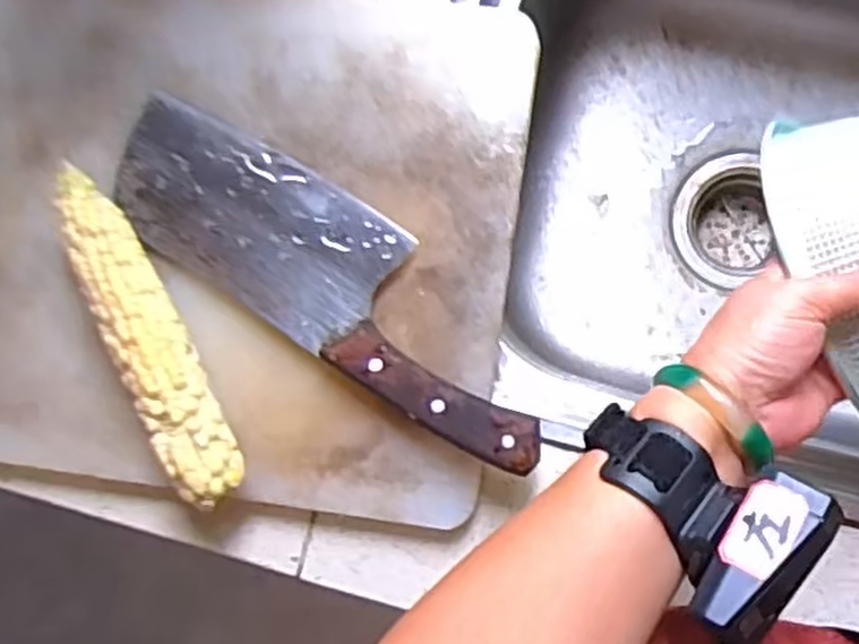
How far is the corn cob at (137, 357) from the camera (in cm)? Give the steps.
Edge pixels: (62, 162), (221, 500)
Actual size ≈ 20.7 cm
Size in the image = √((221 − 62)² + (500 − 162)²) = 374 px
Focal length ≈ 830 px
Distance from the camera = focal length × actual size ÷ size in the image = 830 × 20.7 ÷ 374 = 45.9 cm
